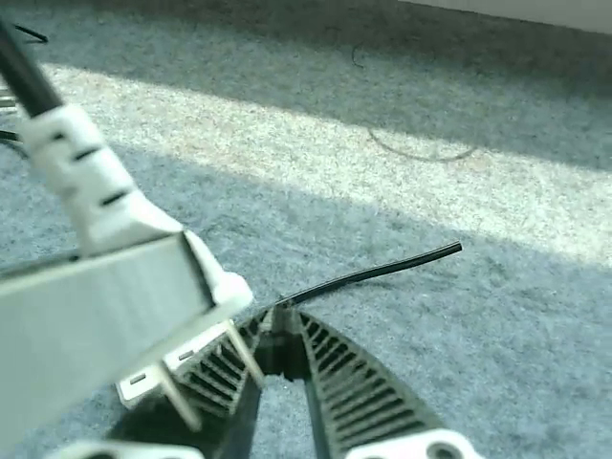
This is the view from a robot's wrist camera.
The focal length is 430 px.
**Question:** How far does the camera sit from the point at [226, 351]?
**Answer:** Around 10.4cm.

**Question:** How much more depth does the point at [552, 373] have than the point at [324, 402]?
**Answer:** Around 13.0cm.

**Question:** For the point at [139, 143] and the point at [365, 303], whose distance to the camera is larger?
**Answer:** The point at [139, 143].

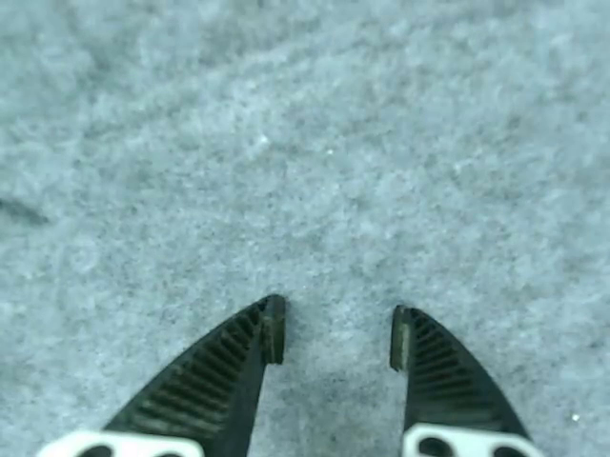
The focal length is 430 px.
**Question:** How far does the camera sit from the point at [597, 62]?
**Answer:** Around 9.6cm.

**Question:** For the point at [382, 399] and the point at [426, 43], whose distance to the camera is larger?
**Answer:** The point at [382, 399].

